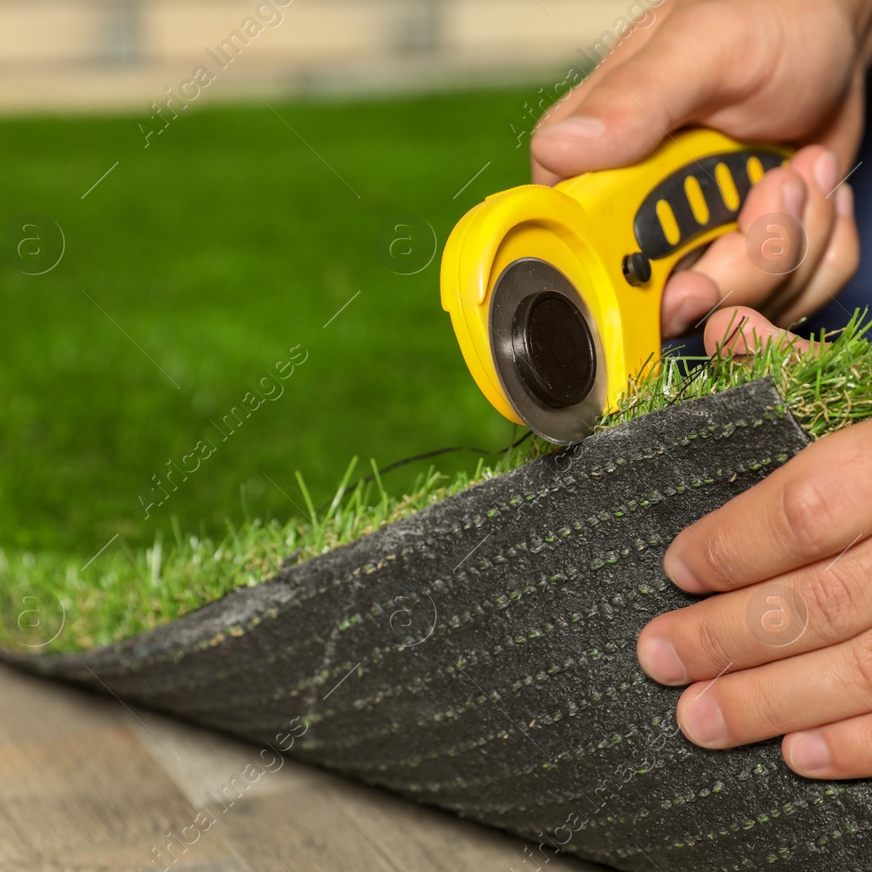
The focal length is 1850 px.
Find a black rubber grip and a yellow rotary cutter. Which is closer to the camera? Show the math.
Black rubber grip: pixel (709, 193), depth ≈ 56.0 cm
Yellow rotary cutter: pixel (587, 275), depth ≈ 49.6 cm
Depths: 49.6 < 56.0
Closer: yellow rotary cutter
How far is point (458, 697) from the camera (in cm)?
48.9
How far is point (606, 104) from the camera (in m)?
0.532
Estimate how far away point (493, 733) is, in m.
0.489
